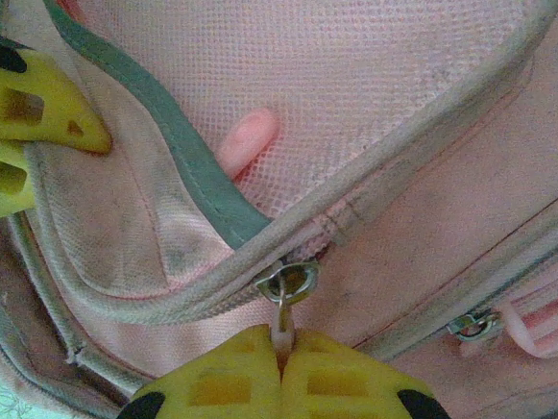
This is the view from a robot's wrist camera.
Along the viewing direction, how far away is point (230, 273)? about 8.0 cm
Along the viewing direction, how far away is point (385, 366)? about 7.1 cm
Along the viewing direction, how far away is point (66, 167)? about 11.3 cm
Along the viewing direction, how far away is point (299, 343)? about 8.3 cm
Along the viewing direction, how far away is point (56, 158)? about 11.3 cm
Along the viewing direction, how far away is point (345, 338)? about 12.0 cm
